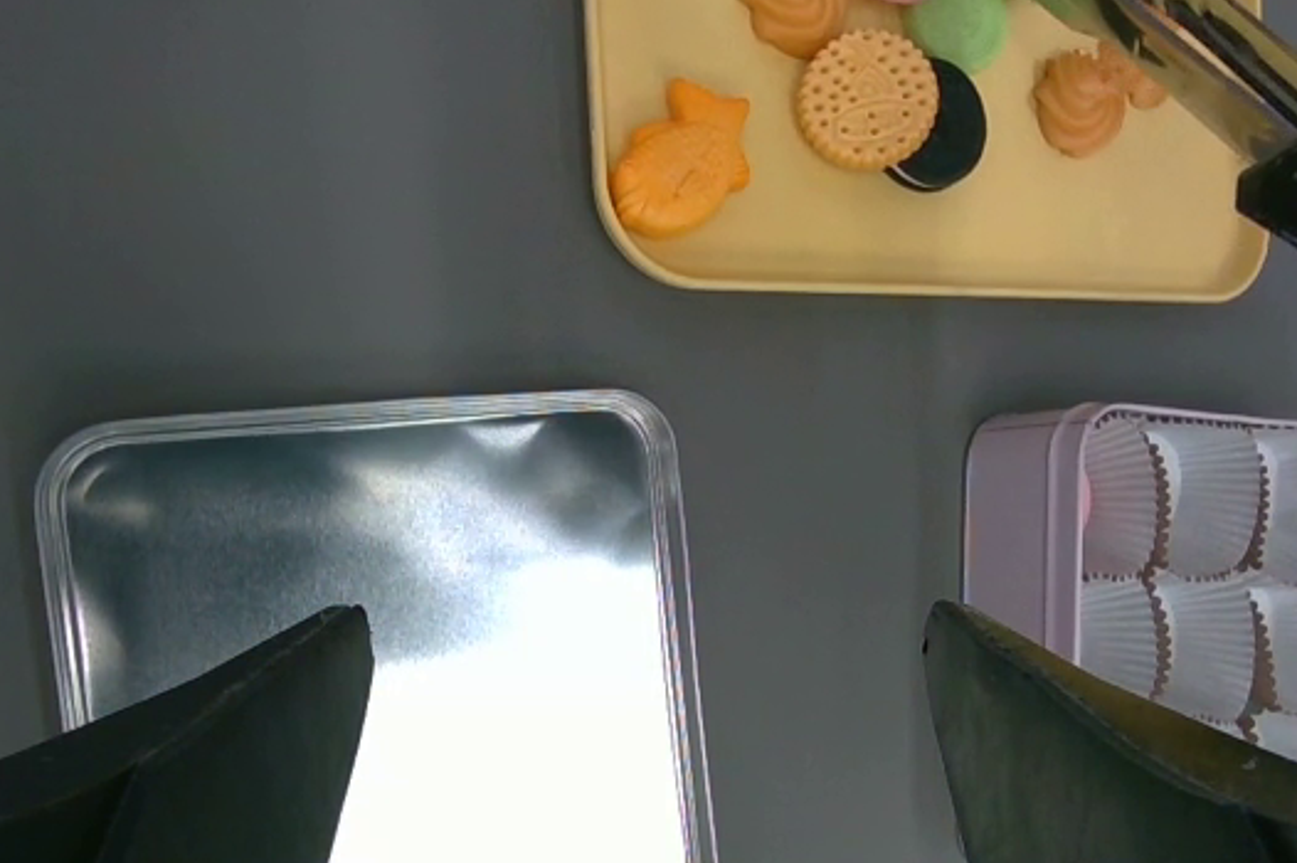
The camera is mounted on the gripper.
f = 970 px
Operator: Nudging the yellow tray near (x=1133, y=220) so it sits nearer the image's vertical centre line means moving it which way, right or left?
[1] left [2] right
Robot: 1
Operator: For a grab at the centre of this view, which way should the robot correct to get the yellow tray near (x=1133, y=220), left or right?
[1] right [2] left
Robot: 1
